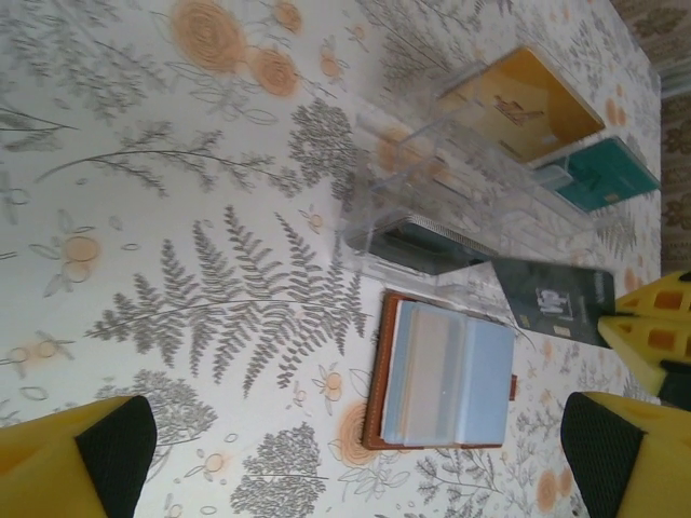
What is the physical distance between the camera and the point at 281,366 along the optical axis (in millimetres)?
239

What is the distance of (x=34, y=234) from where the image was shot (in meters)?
0.171

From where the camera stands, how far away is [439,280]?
12.93 inches

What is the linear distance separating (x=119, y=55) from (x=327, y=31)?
0.133 m

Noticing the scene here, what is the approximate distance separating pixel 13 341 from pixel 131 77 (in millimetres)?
127

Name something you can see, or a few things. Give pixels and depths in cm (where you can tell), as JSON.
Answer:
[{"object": "orange card", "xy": [523, 104], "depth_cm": 22.5}, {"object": "clear plastic tray", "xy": [432, 183]}, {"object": "black card", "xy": [552, 302], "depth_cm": 22.0}, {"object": "teal card", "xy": [605, 173], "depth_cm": 28.4}]

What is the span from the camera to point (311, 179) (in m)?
0.259

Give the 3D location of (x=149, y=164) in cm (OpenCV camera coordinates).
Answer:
(-9.6, -4.6, 20.1)

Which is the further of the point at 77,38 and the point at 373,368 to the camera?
the point at 373,368

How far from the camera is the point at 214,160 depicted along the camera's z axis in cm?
22.1

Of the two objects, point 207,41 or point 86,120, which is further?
point 207,41

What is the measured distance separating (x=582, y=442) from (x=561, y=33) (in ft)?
1.812

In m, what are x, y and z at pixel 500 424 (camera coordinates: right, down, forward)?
(0.124, 0.135, 0.342)

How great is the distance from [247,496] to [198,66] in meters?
0.228

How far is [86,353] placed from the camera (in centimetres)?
18.0

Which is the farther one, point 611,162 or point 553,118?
point 611,162

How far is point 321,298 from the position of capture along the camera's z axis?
10.16 inches

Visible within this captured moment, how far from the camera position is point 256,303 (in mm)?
231
